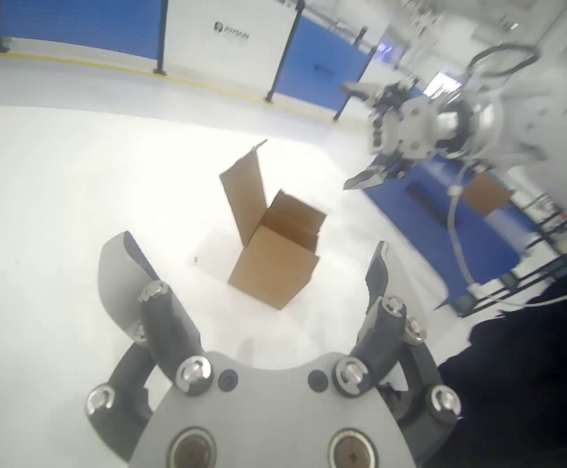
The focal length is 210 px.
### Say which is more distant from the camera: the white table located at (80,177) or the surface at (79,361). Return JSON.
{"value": "white table located at (80,177)"}

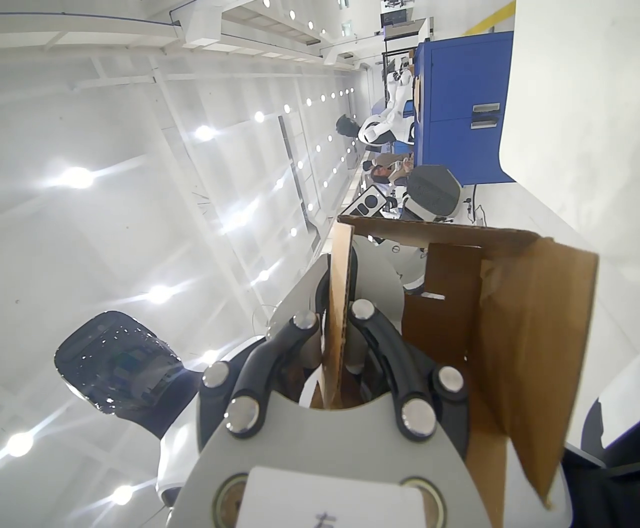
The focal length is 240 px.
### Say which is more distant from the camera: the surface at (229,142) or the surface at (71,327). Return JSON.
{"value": "surface at (229,142)"}

